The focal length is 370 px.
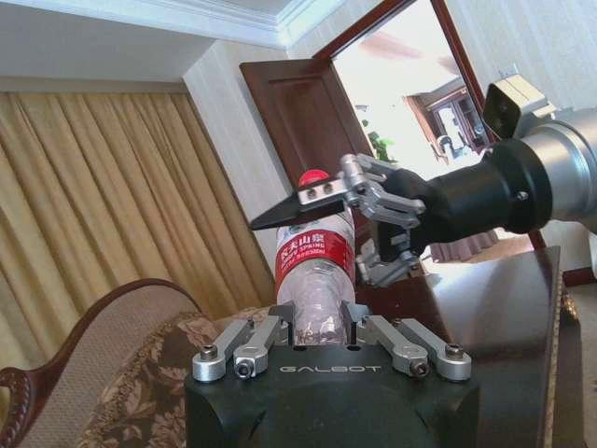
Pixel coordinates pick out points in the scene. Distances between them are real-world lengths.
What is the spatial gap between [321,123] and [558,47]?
1322 millimetres

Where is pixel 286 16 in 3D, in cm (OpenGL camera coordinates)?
(-9.6, 154.6, -265.6)

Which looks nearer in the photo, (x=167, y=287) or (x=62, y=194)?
(x=167, y=287)

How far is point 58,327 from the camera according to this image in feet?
6.34

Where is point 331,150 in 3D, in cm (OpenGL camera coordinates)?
(21.3, 52.7, -247.8)

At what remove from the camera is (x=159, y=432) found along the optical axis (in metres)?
1.29

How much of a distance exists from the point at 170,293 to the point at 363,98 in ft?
6.07

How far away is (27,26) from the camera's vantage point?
159.2 centimetres

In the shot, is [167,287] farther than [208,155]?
No

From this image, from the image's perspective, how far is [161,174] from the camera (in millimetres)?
2662

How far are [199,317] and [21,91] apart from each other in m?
1.77

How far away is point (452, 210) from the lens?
23.9 cm

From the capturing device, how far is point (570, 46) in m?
1.70

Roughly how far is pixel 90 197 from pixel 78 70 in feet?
2.39

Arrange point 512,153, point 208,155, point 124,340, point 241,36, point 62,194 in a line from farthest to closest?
point 208,155
point 241,36
point 62,194
point 124,340
point 512,153

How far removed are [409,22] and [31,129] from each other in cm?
235.6

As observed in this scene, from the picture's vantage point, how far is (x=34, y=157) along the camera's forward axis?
2105 millimetres

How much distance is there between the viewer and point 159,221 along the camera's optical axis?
8.345 ft

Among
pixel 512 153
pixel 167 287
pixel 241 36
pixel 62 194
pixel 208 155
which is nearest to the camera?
pixel 512 153

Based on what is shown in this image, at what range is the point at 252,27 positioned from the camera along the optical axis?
254.3 centimetres

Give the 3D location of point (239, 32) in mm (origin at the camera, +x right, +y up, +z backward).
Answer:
(-405, 1310, -2432)

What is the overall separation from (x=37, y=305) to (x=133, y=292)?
0.63 metres

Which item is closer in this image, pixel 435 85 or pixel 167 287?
pixel 167 287
